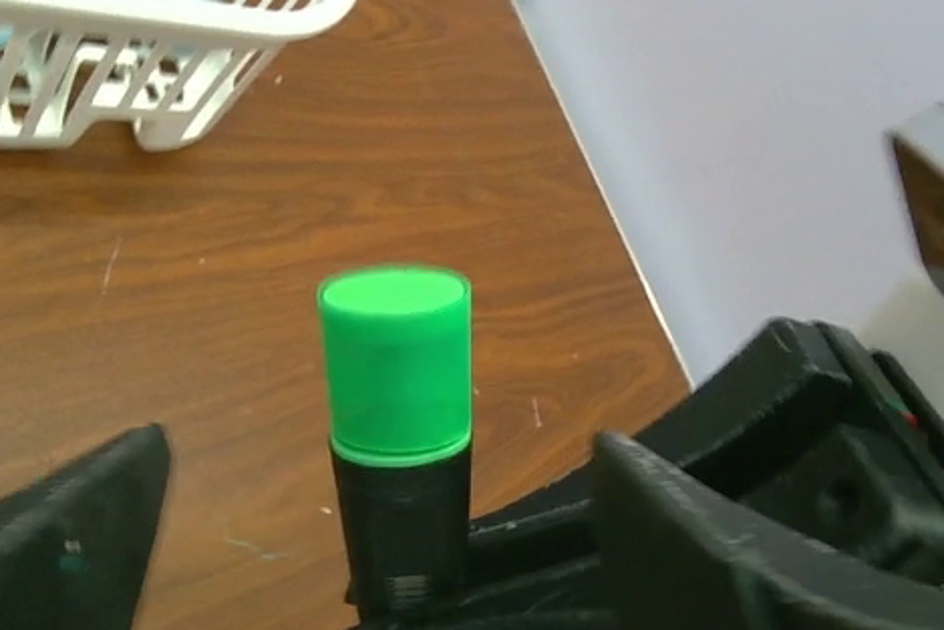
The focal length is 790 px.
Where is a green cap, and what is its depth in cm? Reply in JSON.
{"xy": [395, 323], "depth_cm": 12.7}
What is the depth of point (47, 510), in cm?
10.2
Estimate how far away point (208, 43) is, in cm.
38.5
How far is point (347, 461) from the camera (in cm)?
14.8
